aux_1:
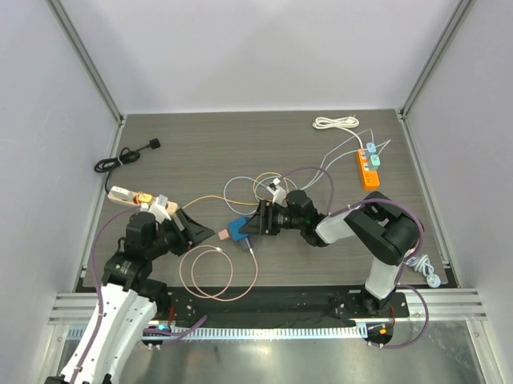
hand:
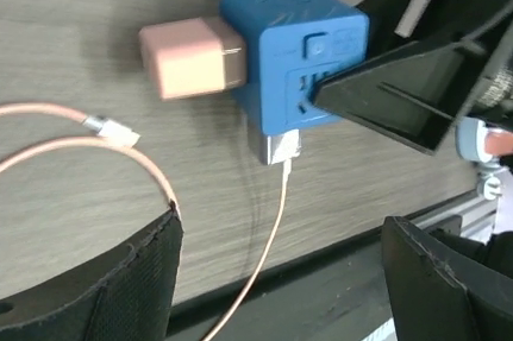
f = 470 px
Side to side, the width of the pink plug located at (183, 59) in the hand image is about 47 millimetres.
